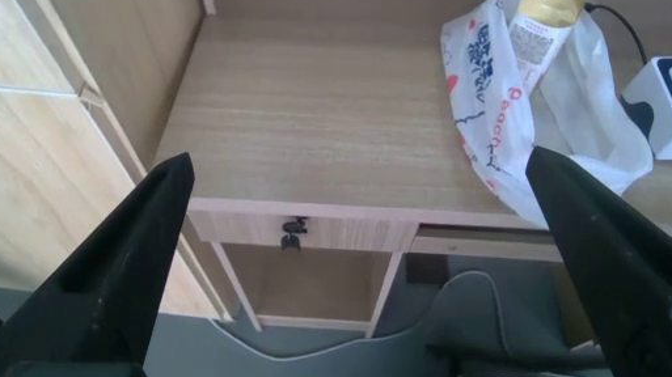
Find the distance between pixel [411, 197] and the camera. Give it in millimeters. About 473 millimeters
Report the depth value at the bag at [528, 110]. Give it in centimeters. About 41.2 centimeters
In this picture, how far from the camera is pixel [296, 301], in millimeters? About 990 millimeters
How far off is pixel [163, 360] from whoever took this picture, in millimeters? About 1016 millimeters
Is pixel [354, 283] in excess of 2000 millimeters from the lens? No
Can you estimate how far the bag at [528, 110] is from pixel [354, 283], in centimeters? About 69.3 centimeters
